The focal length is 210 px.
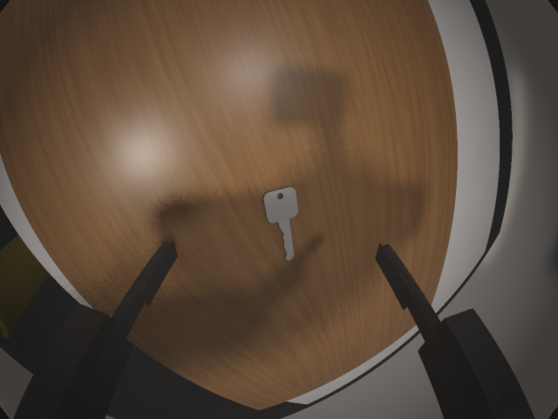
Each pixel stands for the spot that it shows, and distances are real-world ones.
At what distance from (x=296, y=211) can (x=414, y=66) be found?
0.535 feet

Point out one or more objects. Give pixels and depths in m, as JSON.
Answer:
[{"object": "key", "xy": [282, 213], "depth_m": 0.135}]

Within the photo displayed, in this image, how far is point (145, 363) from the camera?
1.23m

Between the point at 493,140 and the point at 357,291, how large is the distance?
36.0 centimetres

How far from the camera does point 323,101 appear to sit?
0.390 feet

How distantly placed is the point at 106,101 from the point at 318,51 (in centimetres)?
12.9

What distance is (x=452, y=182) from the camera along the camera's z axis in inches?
7.72

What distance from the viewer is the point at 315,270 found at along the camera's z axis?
0.548 ft

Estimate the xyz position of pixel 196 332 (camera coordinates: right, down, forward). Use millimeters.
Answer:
(-73, 108, 156)

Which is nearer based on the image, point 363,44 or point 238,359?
point 363,44

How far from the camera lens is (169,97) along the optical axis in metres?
0.09

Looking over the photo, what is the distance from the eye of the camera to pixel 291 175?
13.1 cm

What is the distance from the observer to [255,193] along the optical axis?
0.13 meters

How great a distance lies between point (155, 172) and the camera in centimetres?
10.4

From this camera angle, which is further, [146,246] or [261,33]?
[146,246]

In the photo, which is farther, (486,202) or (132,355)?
(132,355)

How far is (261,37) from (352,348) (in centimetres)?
37.4

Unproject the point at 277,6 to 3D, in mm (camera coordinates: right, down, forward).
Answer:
(-1, -122, 86)
